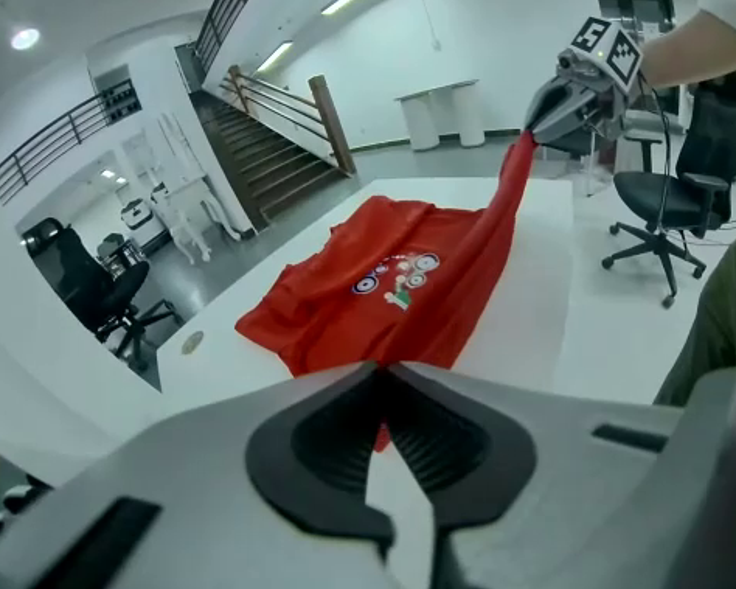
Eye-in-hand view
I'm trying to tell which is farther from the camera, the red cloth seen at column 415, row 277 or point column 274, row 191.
The farther one is point column 274, row 191.

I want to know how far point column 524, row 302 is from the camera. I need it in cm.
About 25.5 cm from the camera.

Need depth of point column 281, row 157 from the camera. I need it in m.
Its depth is about 2.793 m.

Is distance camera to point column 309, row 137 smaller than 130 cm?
No.

